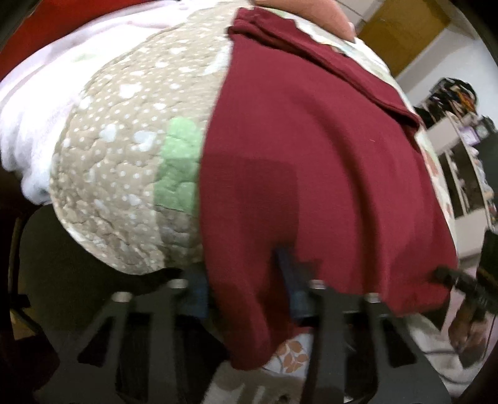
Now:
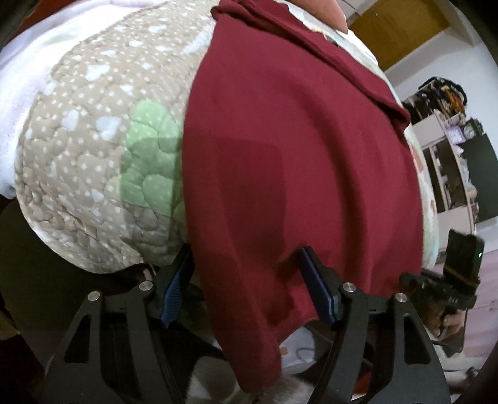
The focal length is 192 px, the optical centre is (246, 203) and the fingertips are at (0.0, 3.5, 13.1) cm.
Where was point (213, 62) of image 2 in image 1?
[234, 82]
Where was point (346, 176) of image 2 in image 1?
[360, 185]
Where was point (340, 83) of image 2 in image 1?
[350, 94]
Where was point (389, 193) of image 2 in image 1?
[405, 197]
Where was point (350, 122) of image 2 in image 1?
[362, 132]
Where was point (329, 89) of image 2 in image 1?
[341, 100]
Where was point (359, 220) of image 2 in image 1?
[373, 226]
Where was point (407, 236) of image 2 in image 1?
[425, 239]
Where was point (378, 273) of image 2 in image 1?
[398, 275]
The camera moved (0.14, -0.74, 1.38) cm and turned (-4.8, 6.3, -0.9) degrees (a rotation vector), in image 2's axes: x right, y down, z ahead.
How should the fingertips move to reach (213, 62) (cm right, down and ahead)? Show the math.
Same point in image 1: (234, 82)
Lens distortion: too large to triangulate
Estimated depth ≈ 12.0 cm
Right of the camera ≈ -2.5 cm
Down from the camera ≈ -11.1 cm
From the fingertips = (right, down, depth) - fingertips = (-2.5, -11.1, 12.0) - (0.0, 3.5, 13.1) = (-2.5, -14.6, -1.1) cm
Would closing now pinch that exact spot? no
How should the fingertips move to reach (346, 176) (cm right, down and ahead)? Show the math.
Same point in image 1: (360, 185)
Lens distortion: too large to triangulate
Estimated depth ≈ 13.4 cm
Right of the camera ≈ 7.8 cm
Down from the camera ≈ -2.1 cm
From the fingertips = (right, down, depth) - fingertips = (7.8, -2.1, 13.4) - (0.0, 3.5, 13.1) = (7.8, -5.6, 0.3) cm
Would closing now pinch that exact spot? no
